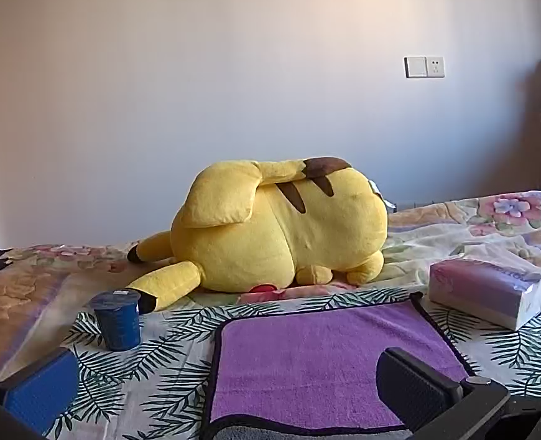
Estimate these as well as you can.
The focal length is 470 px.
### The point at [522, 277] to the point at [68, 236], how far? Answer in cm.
173.1

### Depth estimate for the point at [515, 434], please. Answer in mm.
84

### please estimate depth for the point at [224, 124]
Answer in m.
1.741

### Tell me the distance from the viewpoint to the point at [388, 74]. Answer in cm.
172.5

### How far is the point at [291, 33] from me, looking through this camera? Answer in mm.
1671

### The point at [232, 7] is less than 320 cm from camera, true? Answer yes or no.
Yes.

